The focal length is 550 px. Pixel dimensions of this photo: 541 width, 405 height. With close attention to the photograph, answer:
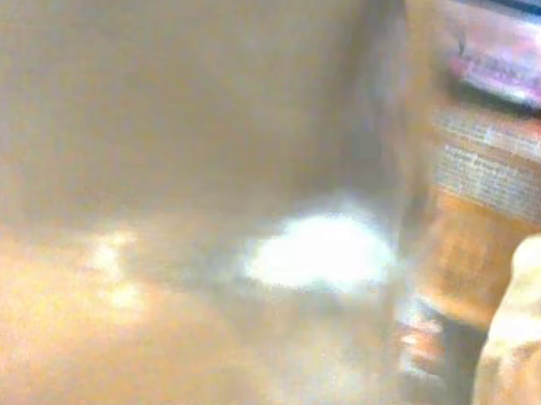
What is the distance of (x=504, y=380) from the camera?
0.197m

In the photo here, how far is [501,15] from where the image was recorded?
0.163 m

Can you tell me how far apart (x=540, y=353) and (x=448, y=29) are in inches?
4.72

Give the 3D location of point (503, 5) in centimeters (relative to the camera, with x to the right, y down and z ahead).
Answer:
(7.5, -6.3, 16.2)

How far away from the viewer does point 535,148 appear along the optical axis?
0.195 metres

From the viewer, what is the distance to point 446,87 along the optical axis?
8.13 inches

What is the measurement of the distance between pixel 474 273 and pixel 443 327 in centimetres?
2.8

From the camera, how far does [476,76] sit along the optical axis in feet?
0.638

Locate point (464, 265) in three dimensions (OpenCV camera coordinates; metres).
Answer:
(0.078, 0.025, 0.210)

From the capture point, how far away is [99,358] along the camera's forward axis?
21.2 cm

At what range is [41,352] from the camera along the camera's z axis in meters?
0.214

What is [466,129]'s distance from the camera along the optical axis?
20.7 centimetres

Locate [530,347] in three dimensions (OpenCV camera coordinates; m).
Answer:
(0.093, 0.052, 0.187)

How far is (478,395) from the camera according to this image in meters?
0.214
